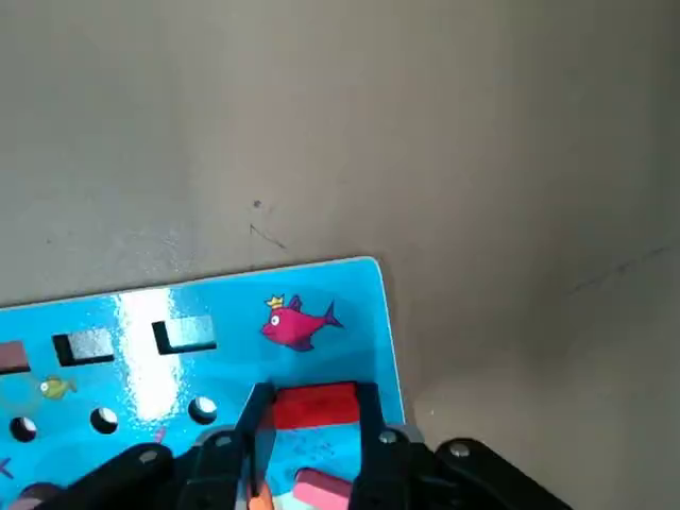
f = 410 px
What's nearer the camera in this picture, the blue field at <214, 319> or the spot at <424, 487>? The spot at <424, 487> is closest.
What depth would a depth sensor at the camera report for the spot at <380, 211>, in inches? It's about 5.9 inches away.
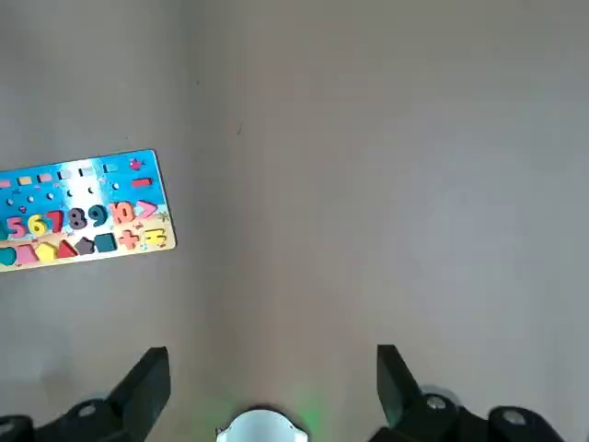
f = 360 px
What's nearer the camera in this picture, the board at <84, 199> or the spot at <79, 392>? The board at <84, 199> is closest.
What depth would a depth sensor at the camera report for the spot at <62, 246>, in inches? It's about 25.2 inches away.
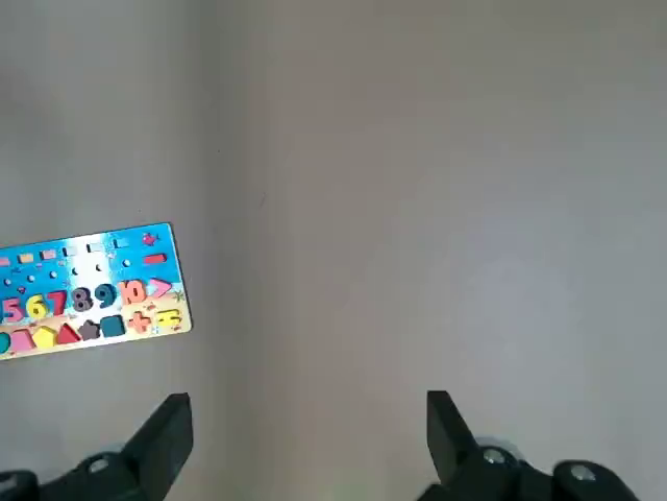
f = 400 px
What depth would a depth sensor at the camera report for the spot at <596, 323>, in inches? It's about 25.8 inches away.
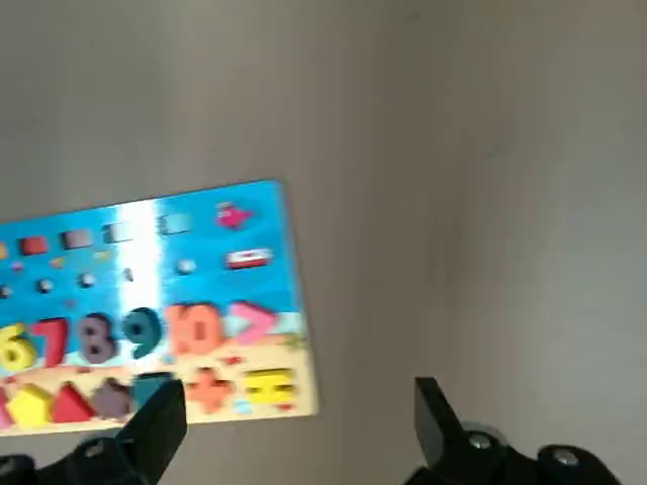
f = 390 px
What depth would a depth sensor at the camera report for the board at <234, 254>, in inches? It's about 11.0 inches away.
